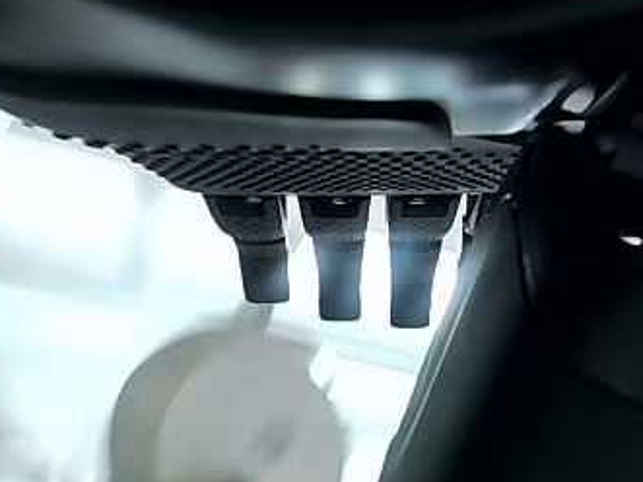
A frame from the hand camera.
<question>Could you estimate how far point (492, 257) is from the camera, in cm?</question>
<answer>About 6.1 centimeters.</answer>
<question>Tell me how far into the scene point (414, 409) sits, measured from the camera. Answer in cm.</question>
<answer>7.5 centimeters, roughly.</answer>
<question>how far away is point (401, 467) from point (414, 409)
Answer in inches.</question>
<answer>Around 0.3 inches.</answer>
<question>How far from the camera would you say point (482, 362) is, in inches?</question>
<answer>Estimated at 2.4 inches.</answer>
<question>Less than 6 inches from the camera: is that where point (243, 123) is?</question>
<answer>yes</answer>
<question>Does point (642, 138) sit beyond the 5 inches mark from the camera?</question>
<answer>no</answer>
